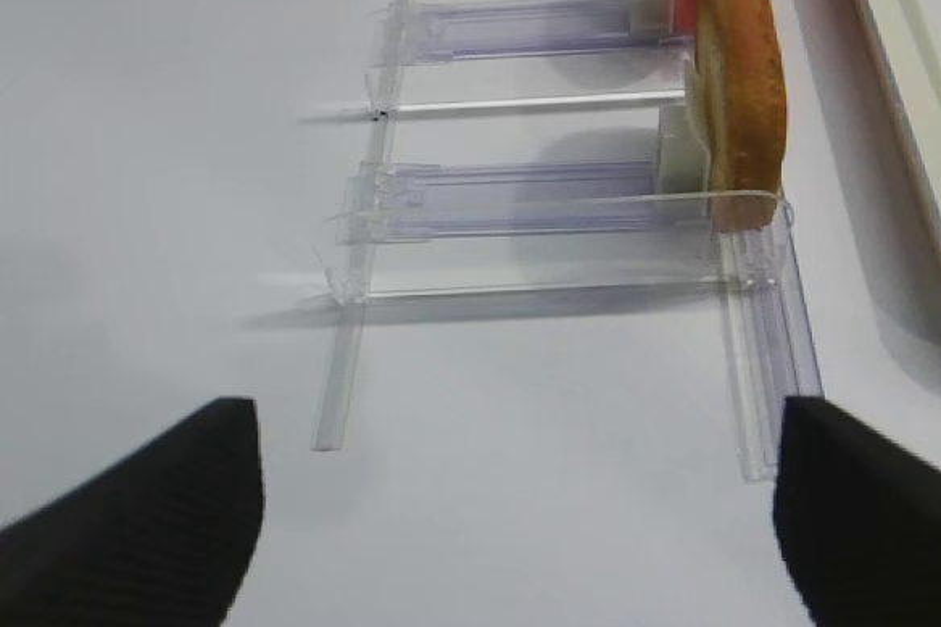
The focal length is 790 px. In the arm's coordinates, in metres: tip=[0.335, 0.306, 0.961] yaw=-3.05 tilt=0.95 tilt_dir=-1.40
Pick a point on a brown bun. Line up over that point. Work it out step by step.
Brown bun: at (742, 89)
Spot straight below the gripper: (573, 624)
Error right in the image ≈ 0.065 m
Error up in the image ≈ 0.146 m
Image right, in the arm's axes = (cos(yaw), sin(yaw)) = (cos(-3.05), sin(-3.05)) = (-0.996, -0.091)
Image up, in the arm's axes = (-sin(yaw), cos(yaw)) = (0.091, -0.996)
Move = error right × image right + error up × image up = 0.065 × (-0.996, -0.091) + 0.146 × (0.091, -0.996) = (-0.051, -0.151) m
New position = tip + move = (0.335, 0.306) + (-0.051, -0.151) = (0.284, 0.155) m
Length of the move = √((-0.051)² + (-0.151)²) = 0.159 m
Lined up before moving (within 0.02 m)? 0.159 ≥ 0.02, so no
